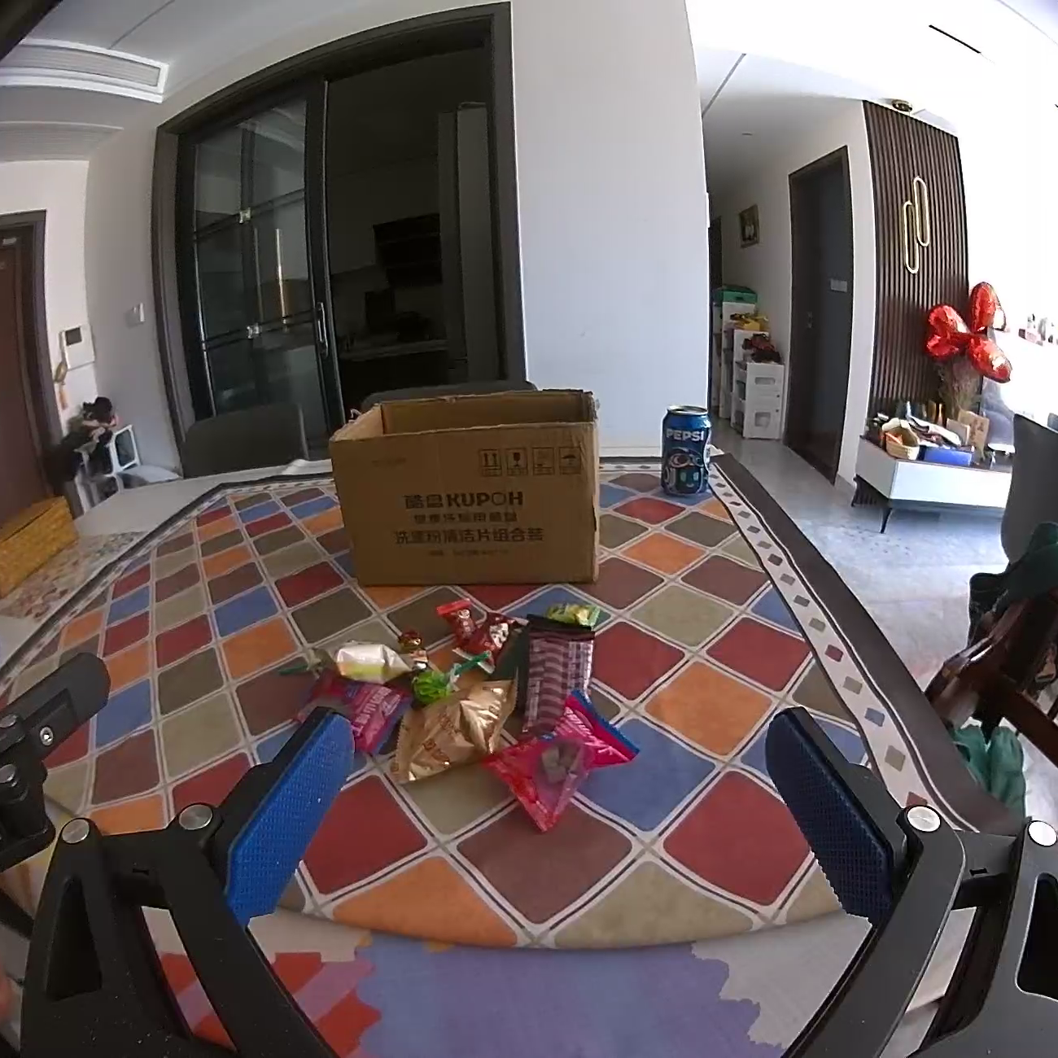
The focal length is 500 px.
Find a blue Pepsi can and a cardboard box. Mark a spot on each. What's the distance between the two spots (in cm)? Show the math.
Blue Pepsi can: pixel (685, 427), depth ≈ 58.7 cm
Cardboard box: pixel (455, 490), depth ≈ 40.8 cm
Offset across the image ≈ 26.2 cm
Depth offset = 58.7 - 40.8 = 17.9 cm
Distance = √(offset across the image² + depth offset²) = √(26.2² + 17.9²) = 31.7 cm
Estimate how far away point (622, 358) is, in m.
1.50
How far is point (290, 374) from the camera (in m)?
1.66
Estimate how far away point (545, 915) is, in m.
0.19
